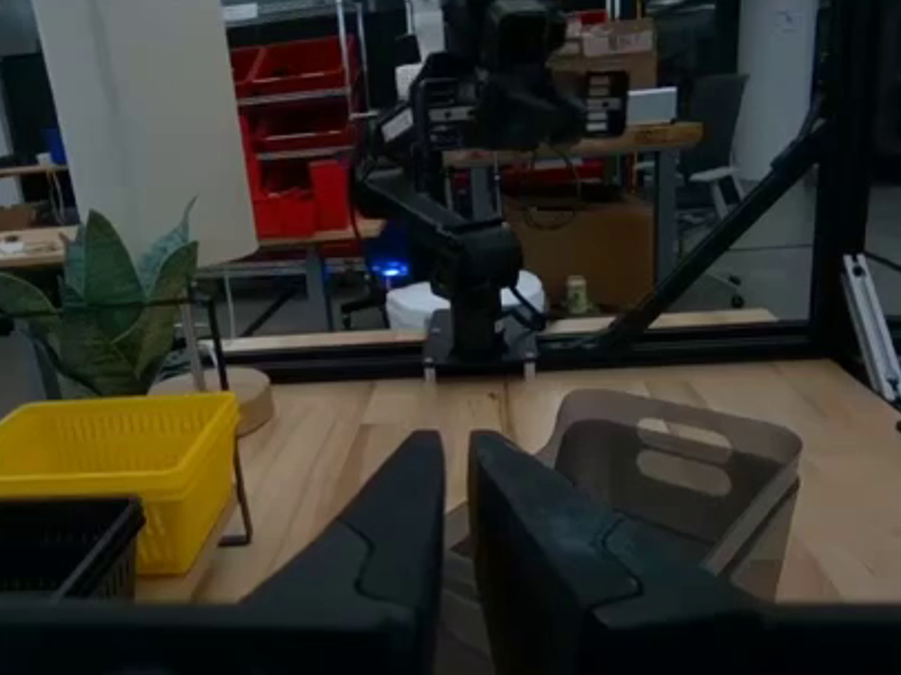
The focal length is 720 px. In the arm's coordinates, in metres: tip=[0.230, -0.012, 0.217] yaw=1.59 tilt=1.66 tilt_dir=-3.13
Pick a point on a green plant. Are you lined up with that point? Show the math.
Green plant: at (107, 303)
Spot straight below the gripper: below the image
Gap right in the image ≈ -0.211 m
Gap up in the image ≈ 0.374 m
Image right, in the arm's axes = (cos(yaw), sin(yaw)) = (cos(1.59), sin(1.59)) = (-0.019, 1.000)
Image up, in the arm's axes = (-sin(yaw), cos(yaw)) = (-1.000, -0.019)
Move = gap right × image right + gap up × image up = -0.211 × (-0.019, 1.000) + 0.374 × (-1.000, -0.019) = (-0.370, -0.218) m
Goal = tip + move = (0.230, -0.012) + (-0.370, -0.218) = (-0.140, -0.230) m
Length of the move = √((-0.370)² + (-0.218)²) = 0.429 m
Lined up (within 0.02 m)? 0.429 ≥ 0.02, so no
